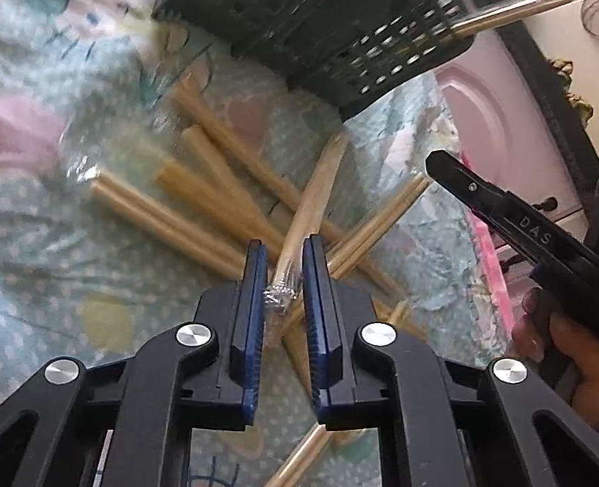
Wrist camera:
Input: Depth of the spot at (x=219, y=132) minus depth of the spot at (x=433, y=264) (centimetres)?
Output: about -15.0 cm
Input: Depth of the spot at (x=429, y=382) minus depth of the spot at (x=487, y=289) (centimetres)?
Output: about -35.8 cm
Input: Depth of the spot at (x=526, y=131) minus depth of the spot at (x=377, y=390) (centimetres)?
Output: about 50.7 cm
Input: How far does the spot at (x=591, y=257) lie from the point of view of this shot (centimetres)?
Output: about 18.9 cm
